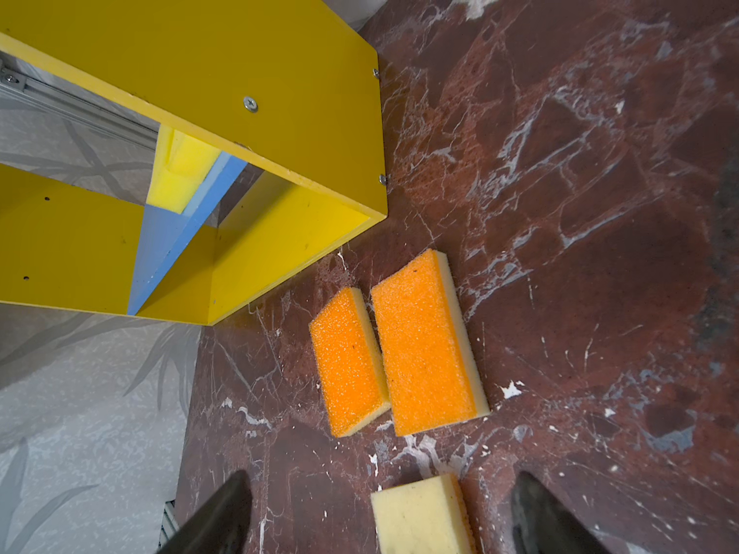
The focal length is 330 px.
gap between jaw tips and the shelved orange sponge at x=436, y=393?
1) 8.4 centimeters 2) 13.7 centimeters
2)
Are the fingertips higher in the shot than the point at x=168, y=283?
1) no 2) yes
1)
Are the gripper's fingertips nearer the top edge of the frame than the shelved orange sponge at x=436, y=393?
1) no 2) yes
1)
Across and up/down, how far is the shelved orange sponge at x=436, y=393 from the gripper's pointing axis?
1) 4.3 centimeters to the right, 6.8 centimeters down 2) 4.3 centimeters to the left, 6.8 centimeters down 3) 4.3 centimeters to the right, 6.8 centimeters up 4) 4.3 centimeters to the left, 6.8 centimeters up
1)
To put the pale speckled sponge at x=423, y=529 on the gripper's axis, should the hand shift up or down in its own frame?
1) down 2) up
1)
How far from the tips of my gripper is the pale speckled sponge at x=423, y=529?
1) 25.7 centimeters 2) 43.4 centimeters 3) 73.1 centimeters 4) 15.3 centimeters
4)
